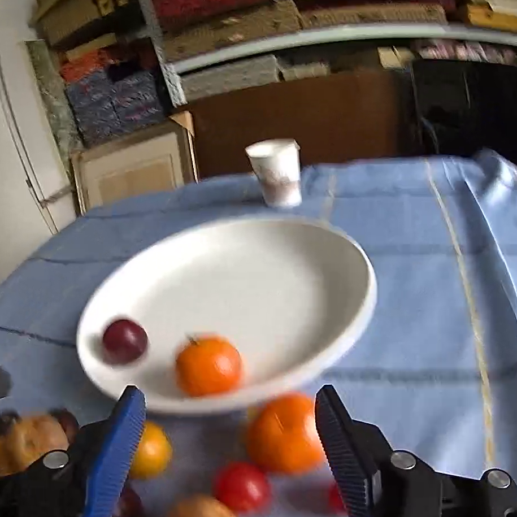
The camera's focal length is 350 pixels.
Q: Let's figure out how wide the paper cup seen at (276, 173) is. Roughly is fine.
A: 6 centimetres
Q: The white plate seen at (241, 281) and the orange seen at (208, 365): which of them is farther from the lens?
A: the white plate
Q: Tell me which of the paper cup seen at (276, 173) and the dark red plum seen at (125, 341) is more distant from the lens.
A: the paper cup
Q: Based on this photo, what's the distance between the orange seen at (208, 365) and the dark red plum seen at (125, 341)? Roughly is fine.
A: 9 centimetres
